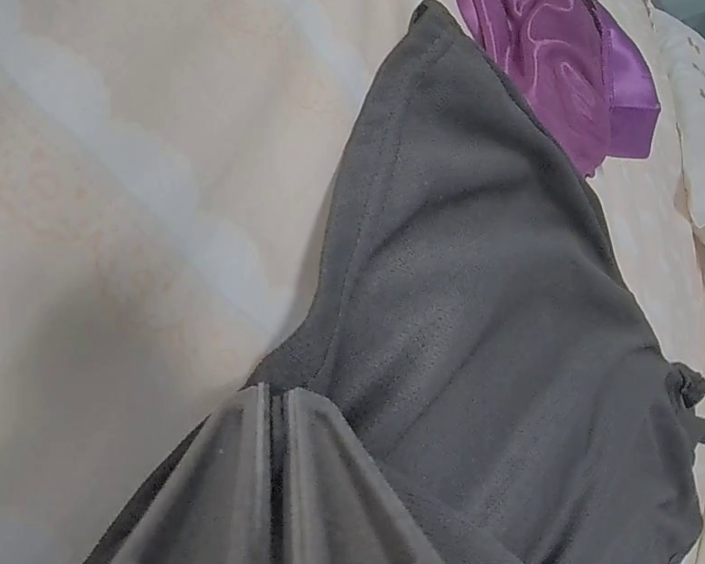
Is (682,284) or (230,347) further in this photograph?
(682,284)

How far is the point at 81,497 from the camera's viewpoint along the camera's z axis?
0.269 ft

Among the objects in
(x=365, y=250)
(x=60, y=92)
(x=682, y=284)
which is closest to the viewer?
(x=60, y=92)

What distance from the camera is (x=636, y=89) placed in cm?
25.8

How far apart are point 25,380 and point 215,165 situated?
63 millimetres

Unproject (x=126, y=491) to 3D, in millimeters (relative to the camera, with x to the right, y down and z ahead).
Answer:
(-43, 44, 88)

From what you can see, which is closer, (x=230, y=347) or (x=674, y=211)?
(x=230, y=347)

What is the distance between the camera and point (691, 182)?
0.616m

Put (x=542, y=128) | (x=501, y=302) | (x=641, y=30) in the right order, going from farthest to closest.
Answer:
(x=641, y=30) > (x=542, y=128) > (x=501, y=302)

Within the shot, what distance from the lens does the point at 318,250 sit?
0.418 feet

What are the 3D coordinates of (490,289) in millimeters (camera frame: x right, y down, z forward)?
(49, 4, 173)

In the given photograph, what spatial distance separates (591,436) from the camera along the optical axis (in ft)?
0.799

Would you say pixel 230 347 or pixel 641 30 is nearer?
pixel 230 347

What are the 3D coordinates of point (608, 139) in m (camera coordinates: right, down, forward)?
(0.155, -0.076, 0.260)

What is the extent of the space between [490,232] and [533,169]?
52 millimetres

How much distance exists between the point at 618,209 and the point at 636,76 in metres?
0.123

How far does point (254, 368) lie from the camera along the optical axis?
11.2 centimetres

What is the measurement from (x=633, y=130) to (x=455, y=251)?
19.7cm

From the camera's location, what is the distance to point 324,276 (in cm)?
12.1

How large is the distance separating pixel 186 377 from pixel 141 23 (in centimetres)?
8.3

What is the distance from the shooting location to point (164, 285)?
9.7 cm

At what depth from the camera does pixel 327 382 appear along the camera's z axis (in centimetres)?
11.9

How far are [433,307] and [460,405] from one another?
3.8 cm
